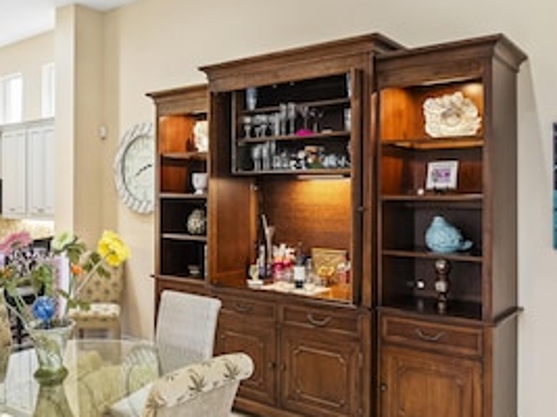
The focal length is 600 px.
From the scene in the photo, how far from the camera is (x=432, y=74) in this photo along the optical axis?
3.44 meters

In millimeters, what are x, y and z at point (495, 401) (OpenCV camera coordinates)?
(1108, 1000, 3374)

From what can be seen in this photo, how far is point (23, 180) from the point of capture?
6404 mm

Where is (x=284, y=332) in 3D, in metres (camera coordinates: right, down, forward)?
(0.01, 0.80, 3.96)

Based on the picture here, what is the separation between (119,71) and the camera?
18.9 ft

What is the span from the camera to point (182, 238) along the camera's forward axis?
475 cm

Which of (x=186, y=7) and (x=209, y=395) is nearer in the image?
(x=209, y=395)

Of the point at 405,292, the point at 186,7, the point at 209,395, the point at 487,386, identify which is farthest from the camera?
the point at 186,7

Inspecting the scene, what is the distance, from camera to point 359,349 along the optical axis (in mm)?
3663

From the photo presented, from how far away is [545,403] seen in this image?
3.72m

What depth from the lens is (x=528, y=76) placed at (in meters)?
3.65

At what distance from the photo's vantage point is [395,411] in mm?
3616

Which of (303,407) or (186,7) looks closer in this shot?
(303,407)

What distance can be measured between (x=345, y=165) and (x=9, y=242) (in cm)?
209

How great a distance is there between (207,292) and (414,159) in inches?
67.0

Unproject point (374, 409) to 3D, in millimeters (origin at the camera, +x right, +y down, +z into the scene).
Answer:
(534, 1170, 3684)

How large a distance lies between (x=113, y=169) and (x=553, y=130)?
3.90m

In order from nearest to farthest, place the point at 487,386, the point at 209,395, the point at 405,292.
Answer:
the point at 209,395 → the point at 487,386 → the point at 405,292

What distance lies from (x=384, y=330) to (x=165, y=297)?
129cm

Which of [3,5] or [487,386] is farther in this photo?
[3,5]

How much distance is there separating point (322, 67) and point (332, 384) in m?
1.96

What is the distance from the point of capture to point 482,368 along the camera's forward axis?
10.9 ft

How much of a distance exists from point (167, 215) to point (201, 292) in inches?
34.0
